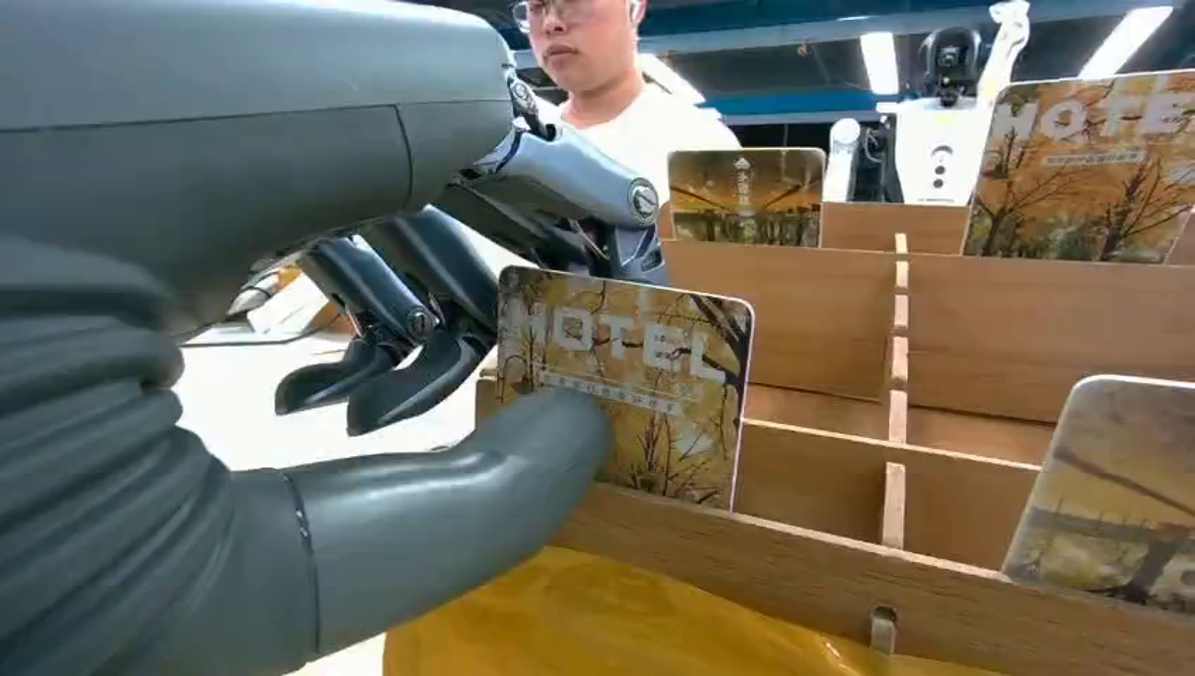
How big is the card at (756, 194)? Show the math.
True size: about 5.2 cm
Opposite edges: (670, 190), (821, 198)
Apparent size = sqrt((821 - 670)^2 + (198 - 190)^2) = 151 px
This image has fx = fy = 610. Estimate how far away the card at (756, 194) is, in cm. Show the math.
Distance = focal length * true size / apparent size = 610 * 5.2 / 151 = 21.0 cm
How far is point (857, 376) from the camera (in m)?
0.204
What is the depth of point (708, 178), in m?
0.210
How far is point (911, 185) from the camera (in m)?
1.543
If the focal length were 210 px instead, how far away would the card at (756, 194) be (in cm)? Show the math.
Distance = focal length * true size / apparent size = 210 * 5.2 / 151 = 7.2 cm
